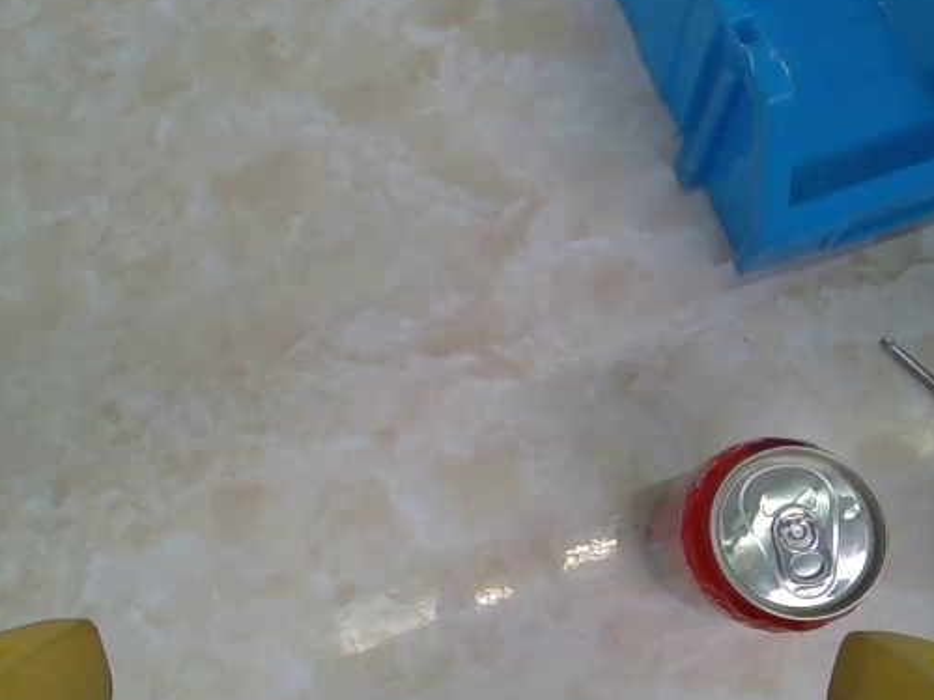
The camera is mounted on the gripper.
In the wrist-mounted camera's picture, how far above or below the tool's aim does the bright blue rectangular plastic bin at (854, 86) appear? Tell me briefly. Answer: Roughly 50 millimeters up.
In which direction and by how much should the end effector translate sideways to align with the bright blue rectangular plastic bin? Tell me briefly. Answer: Close to 203 millimeters to the right.
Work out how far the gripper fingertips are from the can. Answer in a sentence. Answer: That's about 170 millimeters.
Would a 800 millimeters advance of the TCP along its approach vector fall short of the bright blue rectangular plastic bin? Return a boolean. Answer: False
